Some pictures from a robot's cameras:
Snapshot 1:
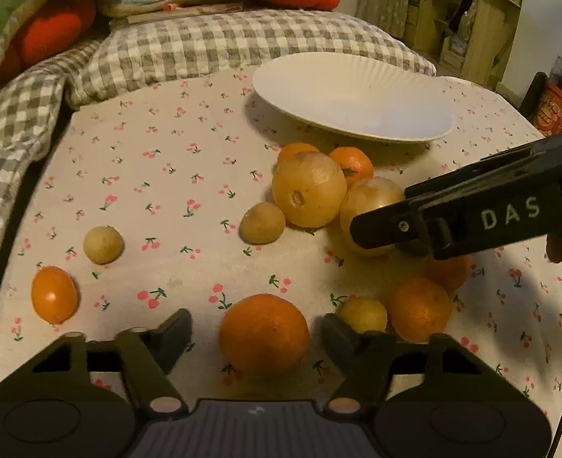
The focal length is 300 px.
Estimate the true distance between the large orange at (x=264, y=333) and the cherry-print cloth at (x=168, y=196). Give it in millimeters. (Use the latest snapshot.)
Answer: 145
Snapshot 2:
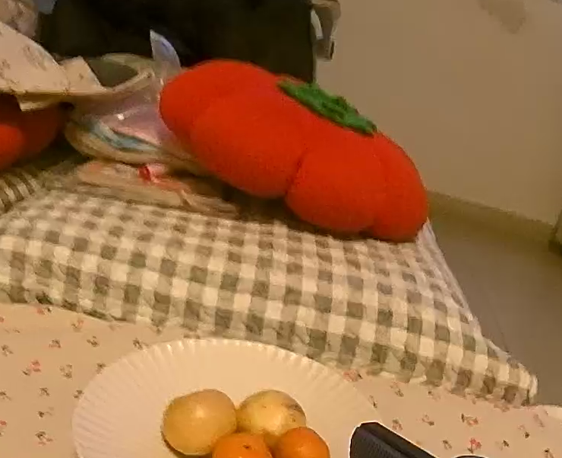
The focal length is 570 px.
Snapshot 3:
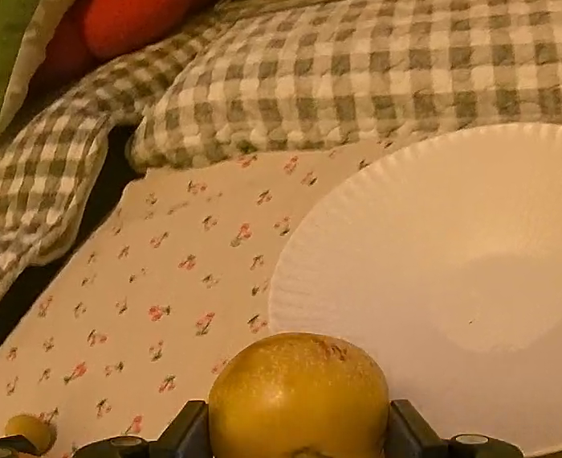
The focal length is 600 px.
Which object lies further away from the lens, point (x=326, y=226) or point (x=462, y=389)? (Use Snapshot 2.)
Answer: point (x=326, y=226)
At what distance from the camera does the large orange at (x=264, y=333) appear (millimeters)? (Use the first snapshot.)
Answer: 126
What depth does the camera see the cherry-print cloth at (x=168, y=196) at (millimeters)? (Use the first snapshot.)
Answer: 224
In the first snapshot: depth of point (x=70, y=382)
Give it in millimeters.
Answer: 54
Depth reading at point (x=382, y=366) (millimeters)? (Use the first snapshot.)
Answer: 74
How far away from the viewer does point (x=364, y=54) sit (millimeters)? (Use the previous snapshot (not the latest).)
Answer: 2286
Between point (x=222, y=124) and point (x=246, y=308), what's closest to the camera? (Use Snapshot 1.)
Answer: point (x=246, y=308)
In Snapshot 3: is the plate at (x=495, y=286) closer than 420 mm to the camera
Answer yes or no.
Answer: Yes.
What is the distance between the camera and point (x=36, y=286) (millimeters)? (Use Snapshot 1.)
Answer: 138
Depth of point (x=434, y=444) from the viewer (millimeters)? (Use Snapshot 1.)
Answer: 41
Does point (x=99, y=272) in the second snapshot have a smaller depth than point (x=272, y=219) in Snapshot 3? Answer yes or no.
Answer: No.
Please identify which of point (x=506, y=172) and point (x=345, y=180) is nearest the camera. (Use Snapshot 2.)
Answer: point (x=345, y=180)
